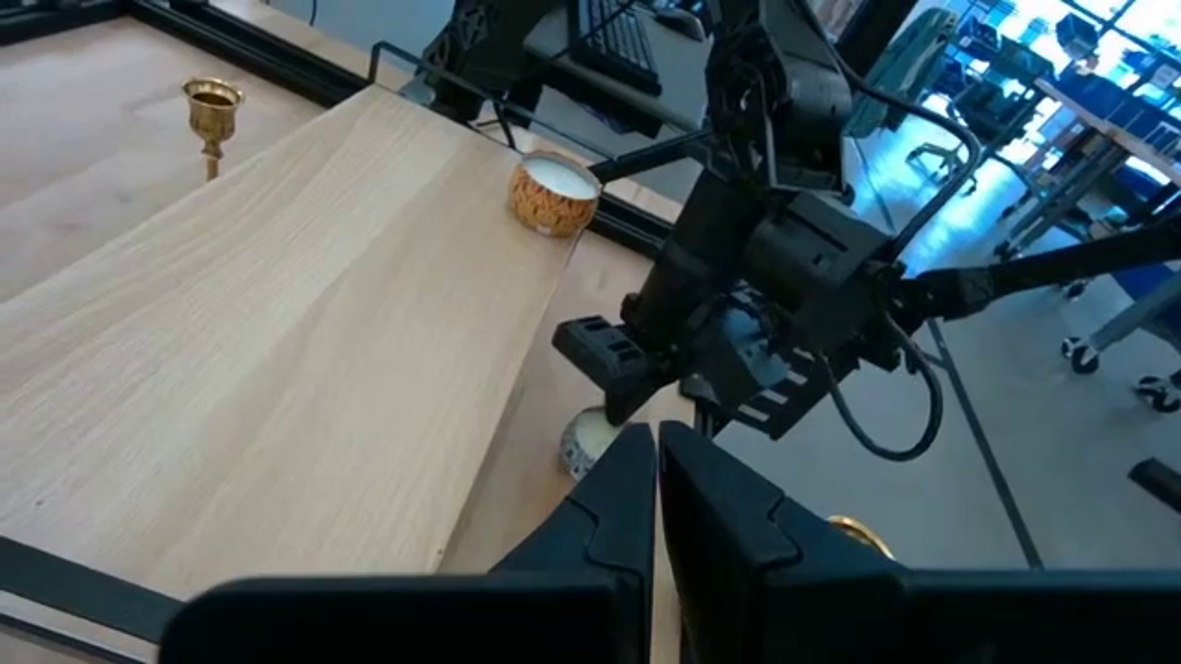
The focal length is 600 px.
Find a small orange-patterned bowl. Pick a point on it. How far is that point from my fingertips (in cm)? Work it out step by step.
Where the fingertips would meet: at (650, 442), depth ≈ 11.0 cm
Small orange-patterned bowl: at (556, 190), depth ≈ 39.9 cm
Forward = object depth − fingertip depth = 39.9 − 11.0 = 28.9 cm
Right of the fingertips ≈ -3.6 cm
Down from the fingertips ≈ -11.7 cm
Total distance = √(forward² + right² + down²) = √(28.9² + (-3.6)² + (-11.7)²) = 31.4 cm
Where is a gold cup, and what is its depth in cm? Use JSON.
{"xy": [214, 98], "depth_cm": 36.3}
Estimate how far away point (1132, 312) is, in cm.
321.6
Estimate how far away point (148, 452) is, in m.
0.215
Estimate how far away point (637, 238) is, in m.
0.745
